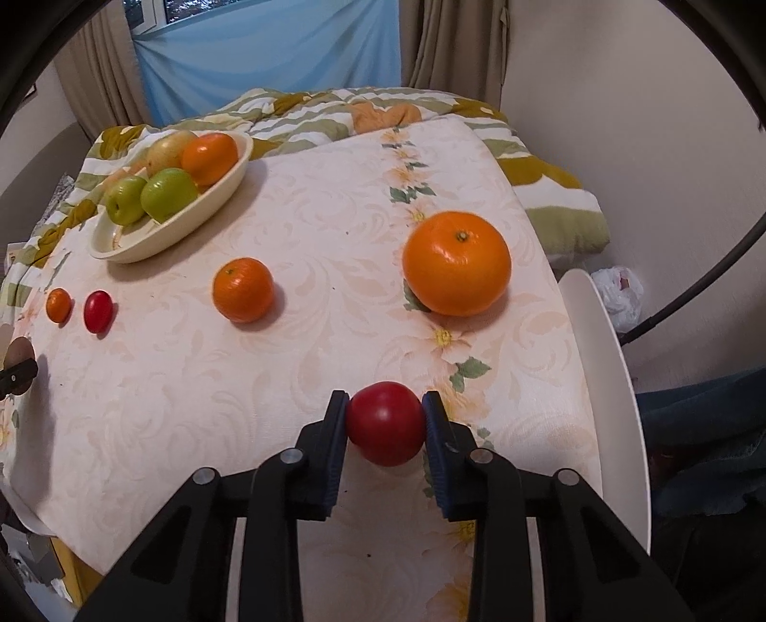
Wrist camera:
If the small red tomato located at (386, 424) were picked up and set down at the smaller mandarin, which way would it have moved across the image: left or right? left
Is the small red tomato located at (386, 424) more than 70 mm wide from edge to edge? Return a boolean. false
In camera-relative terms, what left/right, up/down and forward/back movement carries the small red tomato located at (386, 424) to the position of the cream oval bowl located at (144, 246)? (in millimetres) left: 184 mm / up: 95 mm / forward: 66 mm
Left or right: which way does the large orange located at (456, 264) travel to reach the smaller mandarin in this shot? left
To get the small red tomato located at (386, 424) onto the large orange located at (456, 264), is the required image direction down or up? up
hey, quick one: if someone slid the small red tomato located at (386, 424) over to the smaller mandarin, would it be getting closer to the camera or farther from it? farther
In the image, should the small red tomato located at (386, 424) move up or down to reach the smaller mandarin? up
